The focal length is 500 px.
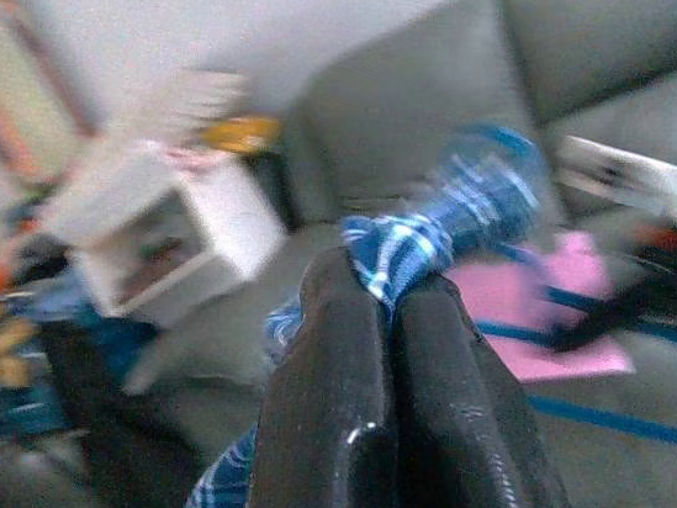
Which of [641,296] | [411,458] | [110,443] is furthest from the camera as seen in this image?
[110,443]

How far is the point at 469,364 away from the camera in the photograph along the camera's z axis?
6.4 cm

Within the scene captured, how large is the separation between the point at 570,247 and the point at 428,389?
92.9 centimetres

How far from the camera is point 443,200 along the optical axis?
10.1cm

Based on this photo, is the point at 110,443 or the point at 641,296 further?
the point at 110,443

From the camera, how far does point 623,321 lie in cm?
29.7

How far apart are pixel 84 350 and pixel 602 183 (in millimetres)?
852

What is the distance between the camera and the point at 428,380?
0.203 feet

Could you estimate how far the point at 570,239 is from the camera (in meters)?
0.919

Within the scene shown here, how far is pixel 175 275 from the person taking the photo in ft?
3.515

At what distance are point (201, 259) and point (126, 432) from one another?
1.213 ft

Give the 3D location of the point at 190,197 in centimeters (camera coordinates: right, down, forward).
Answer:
(-30.9, -11.7, 104.4)

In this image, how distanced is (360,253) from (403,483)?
3.5cm

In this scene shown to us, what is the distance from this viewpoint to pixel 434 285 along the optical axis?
79 millimetres

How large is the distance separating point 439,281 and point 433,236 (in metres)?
0.011

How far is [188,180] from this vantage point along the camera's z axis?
41.22 inches

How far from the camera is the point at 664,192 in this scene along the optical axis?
0.943 ft

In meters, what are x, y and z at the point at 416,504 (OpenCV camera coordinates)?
(0.009, 0.030, 0.059)

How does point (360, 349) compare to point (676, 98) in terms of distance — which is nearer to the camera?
point (360, 349)

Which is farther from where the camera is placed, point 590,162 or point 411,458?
point 590,162

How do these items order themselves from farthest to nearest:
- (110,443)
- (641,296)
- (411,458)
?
(110,443), (641,296), (411,458)

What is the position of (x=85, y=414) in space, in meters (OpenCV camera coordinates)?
(-0.412, 0.262, 0.820)
